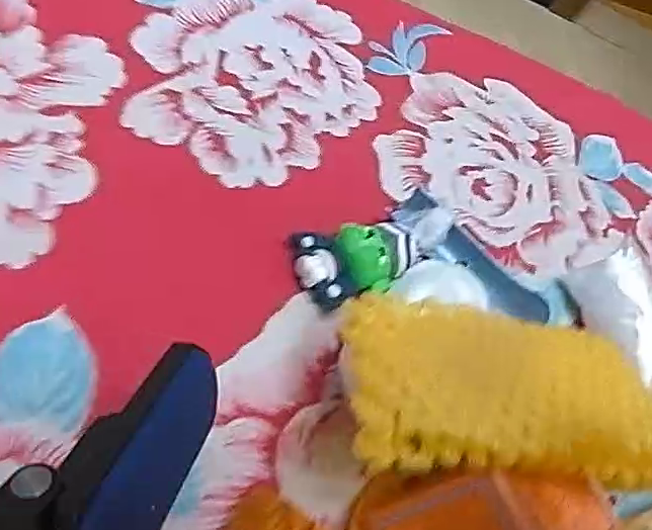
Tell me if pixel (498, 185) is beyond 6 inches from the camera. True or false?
True

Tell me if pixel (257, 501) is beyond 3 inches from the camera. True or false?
True

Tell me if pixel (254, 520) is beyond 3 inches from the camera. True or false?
True

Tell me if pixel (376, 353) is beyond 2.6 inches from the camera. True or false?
True

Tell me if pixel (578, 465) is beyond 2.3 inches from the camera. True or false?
True

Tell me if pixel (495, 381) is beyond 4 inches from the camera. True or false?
True

